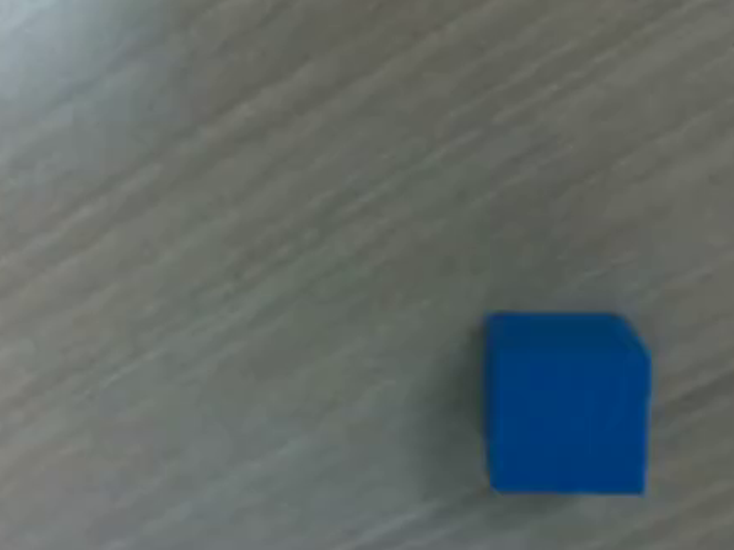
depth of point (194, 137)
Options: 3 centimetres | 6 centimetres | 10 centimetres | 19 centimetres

19 centimetres

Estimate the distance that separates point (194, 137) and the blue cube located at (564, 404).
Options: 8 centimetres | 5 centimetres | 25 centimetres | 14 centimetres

8 centimetres

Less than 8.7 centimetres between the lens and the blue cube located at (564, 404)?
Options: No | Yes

No

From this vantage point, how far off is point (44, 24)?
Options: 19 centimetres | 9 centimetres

19 centimetres

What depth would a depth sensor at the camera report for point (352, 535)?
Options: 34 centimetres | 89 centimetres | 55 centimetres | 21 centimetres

21 centimetres

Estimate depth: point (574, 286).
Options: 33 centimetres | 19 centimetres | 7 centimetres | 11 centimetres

19 centimetres

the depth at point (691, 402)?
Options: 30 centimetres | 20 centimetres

20 centimetres

